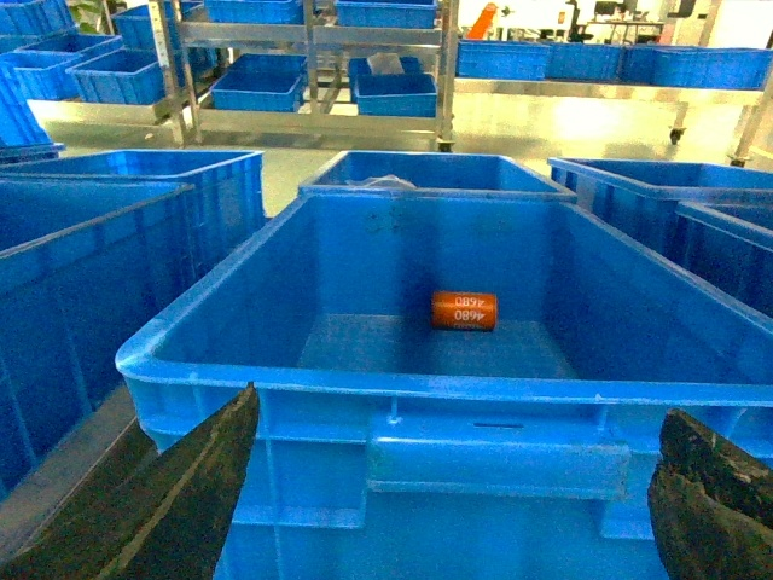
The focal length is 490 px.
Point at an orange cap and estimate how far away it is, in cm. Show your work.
Location: (463, 309)
Edge pixels: (431, 310), (496, 312)
Apparent size = √((496 - 431)² + (312 - 310)²) = 65 px
True size ≈ 7.7 cm
Depth = focal length × true size / apparent size = 490 × 7.7 / 65 = 58.0 cm
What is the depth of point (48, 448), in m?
0.365
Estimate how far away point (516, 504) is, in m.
0.213
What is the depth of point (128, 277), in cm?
47.4
